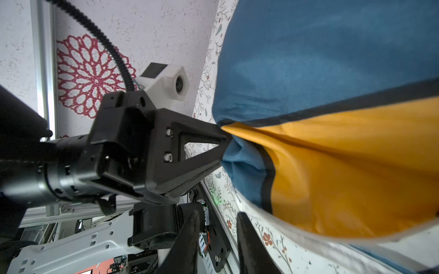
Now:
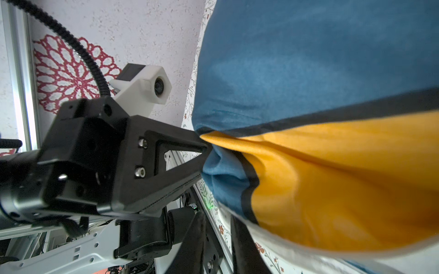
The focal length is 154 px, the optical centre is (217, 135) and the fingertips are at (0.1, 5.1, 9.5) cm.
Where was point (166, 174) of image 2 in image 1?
[189, 160]
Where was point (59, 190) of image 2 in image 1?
[106, 167]
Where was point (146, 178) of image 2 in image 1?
[173, 163]
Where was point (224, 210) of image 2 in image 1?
[242, 199]
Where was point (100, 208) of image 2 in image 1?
[135, 186]
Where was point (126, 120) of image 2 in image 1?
[154, 112]
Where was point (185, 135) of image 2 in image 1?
[206, 127]
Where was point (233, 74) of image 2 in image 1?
[255, 72]
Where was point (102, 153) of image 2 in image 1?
[136, 139]
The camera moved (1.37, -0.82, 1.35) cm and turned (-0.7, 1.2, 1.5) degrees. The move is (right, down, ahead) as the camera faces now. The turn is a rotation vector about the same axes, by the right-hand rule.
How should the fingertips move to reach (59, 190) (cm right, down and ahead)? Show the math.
Match in image 1: (106, 167)
Lens distortion: small
With the camera's turn undone = (106, 167) rotated by (0.7, -1.2, -1.5) degrees = (102, 168)
Shift in x = 102 − 59 = 43 px
Pixels from centre = 102 − 217 = -115 px
Depth = (focal length × move right − pixels from centre × move ahead) / shift = (154 × 1.37 − (-115) × 1.35) / 43 = (210.98 − (-155.25)) / 43 = 366.23 / 43 = 8.5 cm
Right of the camera ≈ -8.8 cm
Down from the camera ≈ 2.9 cm
From the fingertips = (right, down, depth) − fingertips = (-8.8, 2.9, 8.5) − (0.1, 5.1, 9.5) = (-8.9, -2.2, -1.0) cm
Would closing now pinch that exact spot? no
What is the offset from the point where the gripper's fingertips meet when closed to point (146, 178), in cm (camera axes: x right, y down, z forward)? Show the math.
Match in image 1: (173, 163)
Lens distortion: small
With the camera's turn undone = (173, 163) rotated by (0.7, -1.2, -1.5) degrees = (170, 162)
Shift in x = 170 − 146 = 24 px
Pixels from centre = 170 − 217 = -47 px
Depth = (focal length × move right − pixels from centre × move ahead) / shift = (154 × 1.37 − (-47) × 1.35) / 24 = (210.98 − (-63.45)) / 24 = 274.43 / 24 = 11.4 cm
Right of the camera ≈ -5.3 cm
Down from the camera ≈ 3.0 cm
From the fingertips = (right, down, depth) − fingertips = (-5.3, 3.0, 11.4) − (0.1, 5.1, 9.5) = (-5.4, -2.1, 1.9) cm
Would closing now pinch that exact spot? no
